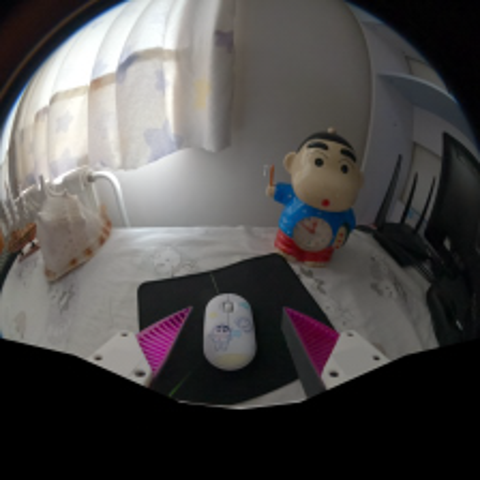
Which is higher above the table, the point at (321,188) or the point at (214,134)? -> The point at (214,134)
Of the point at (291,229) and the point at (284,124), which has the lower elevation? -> The point at (291,229)
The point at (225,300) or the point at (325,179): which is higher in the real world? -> The point at (325,179)
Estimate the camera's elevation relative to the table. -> ~227 mm
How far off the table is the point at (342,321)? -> ~0 mm
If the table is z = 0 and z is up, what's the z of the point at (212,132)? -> ~178 mm
